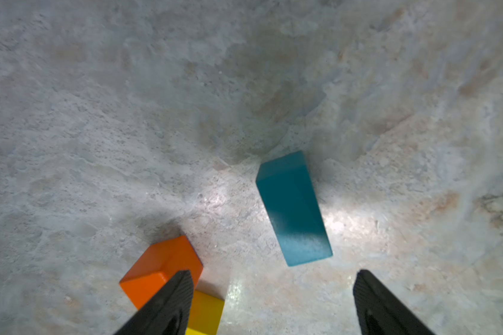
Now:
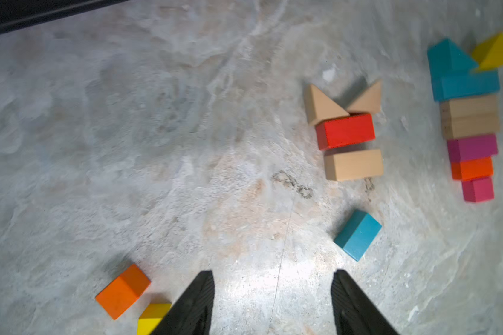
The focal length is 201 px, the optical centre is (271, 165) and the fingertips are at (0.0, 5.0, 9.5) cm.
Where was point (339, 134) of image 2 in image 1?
out of view
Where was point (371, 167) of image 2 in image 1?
out of view
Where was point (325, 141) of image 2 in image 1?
out of view
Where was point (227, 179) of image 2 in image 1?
[394, 169]
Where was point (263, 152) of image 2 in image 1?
[501, 143]
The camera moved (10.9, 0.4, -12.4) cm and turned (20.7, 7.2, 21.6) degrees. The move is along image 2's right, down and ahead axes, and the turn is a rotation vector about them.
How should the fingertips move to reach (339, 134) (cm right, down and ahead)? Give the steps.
Same point in image 1: out of view, so can't triangulate
Estimated depth ≈ 22.9 cm
Right of the camera ≈ 7.7 cm
Down from the camera ≈ -3.3 cm
Offset = (right, down, depth) - fingertips = (7.7, -3.3, 22.9) - (0.0, 5.0, 9.5) = (7.7, -8.3, 13.4) cm
Between the fingers? no
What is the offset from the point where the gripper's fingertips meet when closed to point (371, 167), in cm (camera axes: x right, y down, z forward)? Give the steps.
Same point in image 1: out of view, so can't triangulate
Estimated depth ≈ 23.3 cm
Right of the camera = (x - centre x) * depth / focal length = (371 - 271) * 23.3 / 201 = 11.6 cm
Down from the camera = (y - centre y) * depth / focal length = (167 - 165) * 23.3 / 201 = 0.2 cm
Offset = (right, down, depth) - fingertips = (11.6, 0.2, 23.3) - (0.0, 5.0, 9.5) = (11.6, -4.8, 13.8) cm
Between the fingers? no
